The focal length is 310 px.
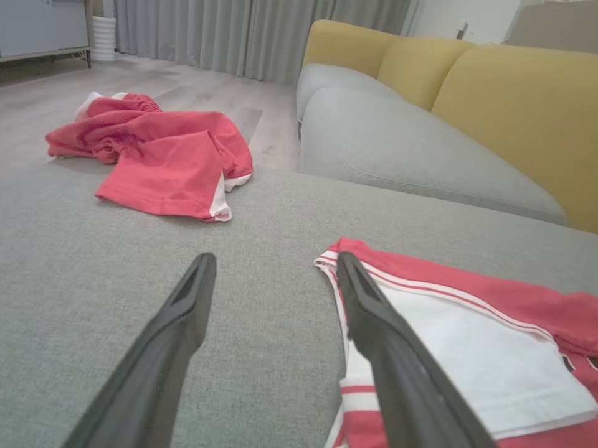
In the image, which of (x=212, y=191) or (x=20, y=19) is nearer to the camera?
(x=212, y=191)

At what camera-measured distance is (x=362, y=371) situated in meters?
0.18

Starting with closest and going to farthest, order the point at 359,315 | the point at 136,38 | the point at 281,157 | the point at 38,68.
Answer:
1. the point at 359,315
2. the point at 281,157
3. the point at 38,68
4. the point at 136,38

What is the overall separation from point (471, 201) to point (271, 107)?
2041 millimetres

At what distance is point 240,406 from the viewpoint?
0.535 ft

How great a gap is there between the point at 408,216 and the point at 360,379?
256 millimetres

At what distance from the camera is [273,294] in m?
0.23

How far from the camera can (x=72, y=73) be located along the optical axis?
2146 mm

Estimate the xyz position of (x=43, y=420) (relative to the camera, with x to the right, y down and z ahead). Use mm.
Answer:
(-130, 101, 136)

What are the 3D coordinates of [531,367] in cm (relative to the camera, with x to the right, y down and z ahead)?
(15.4, 9.5, 20.2)

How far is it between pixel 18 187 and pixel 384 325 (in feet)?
1.29

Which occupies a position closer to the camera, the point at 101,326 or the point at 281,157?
the point at 101,326

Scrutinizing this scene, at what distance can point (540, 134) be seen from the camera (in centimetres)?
90.2

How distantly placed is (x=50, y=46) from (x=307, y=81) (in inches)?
68.71

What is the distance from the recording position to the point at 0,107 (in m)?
1.37

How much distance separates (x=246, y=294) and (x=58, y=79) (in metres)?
2.59

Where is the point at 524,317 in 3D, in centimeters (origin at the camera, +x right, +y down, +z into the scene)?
(18.0, 7.5, 24.9)

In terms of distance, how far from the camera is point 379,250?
0.31 m

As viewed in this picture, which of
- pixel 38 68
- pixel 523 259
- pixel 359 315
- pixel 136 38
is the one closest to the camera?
pixel 359 315

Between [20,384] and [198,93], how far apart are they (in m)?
2.56

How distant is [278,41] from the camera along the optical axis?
3.32 m

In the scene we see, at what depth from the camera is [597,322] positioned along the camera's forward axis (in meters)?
0.25
